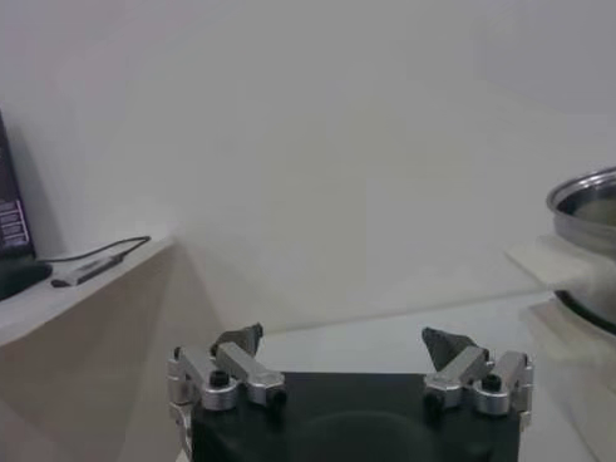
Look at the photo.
camera depth of the spot at (x=318, y=283) (cm)	68.7
far object the spot at (x=377, y=354) vs the spot at (x=205, y=342)	spot at (x=205, y=342)
the spot at (x=21, y=123) vs the spot at (x=409, y=93) nearer	spot at (x=409, y=93)
